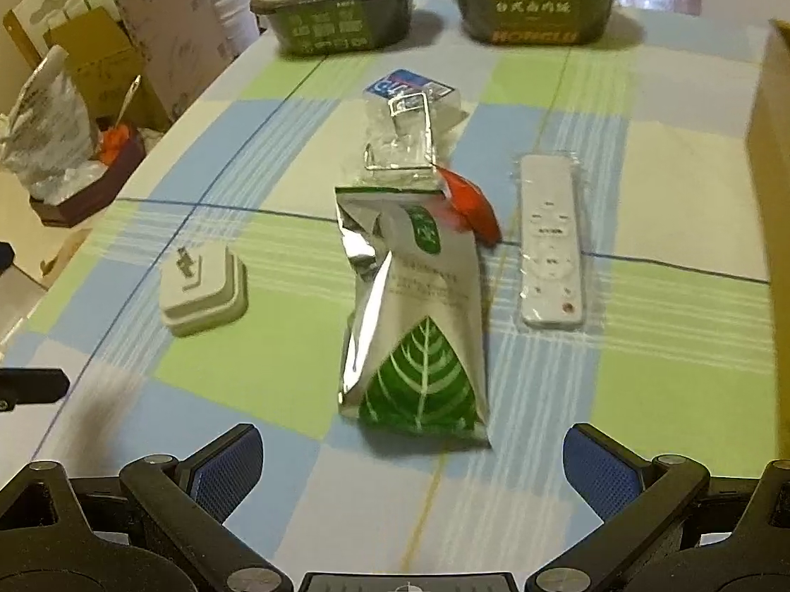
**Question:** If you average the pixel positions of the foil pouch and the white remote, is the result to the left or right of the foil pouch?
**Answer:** Right

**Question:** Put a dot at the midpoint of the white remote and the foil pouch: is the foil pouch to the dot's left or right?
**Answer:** Left

